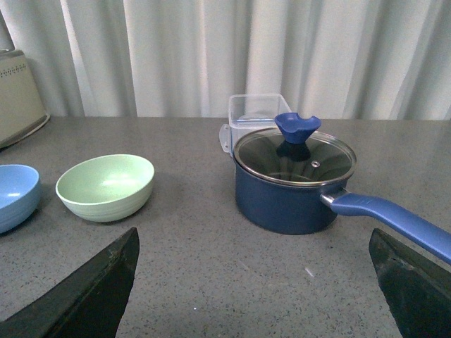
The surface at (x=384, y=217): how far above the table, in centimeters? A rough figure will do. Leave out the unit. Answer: 9
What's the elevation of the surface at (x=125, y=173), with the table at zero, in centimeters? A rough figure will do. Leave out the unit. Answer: 3
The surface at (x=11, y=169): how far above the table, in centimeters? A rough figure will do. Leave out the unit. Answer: 5
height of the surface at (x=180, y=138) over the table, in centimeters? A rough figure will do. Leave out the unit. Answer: 0
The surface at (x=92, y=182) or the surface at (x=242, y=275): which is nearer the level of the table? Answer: surface at (x=242, y=275)
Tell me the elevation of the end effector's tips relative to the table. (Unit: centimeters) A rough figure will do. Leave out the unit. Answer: 20
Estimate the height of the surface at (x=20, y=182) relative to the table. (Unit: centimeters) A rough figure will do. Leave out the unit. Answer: 4
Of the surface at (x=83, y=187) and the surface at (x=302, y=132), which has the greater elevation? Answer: surface at (x=302, y=132)
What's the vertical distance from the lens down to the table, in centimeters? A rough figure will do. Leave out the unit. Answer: 27
